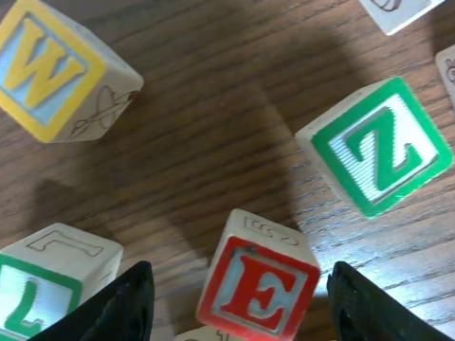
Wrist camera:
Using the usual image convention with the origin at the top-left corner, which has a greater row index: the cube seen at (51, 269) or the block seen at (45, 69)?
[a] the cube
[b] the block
a
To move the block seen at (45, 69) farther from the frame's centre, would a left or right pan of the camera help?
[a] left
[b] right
b
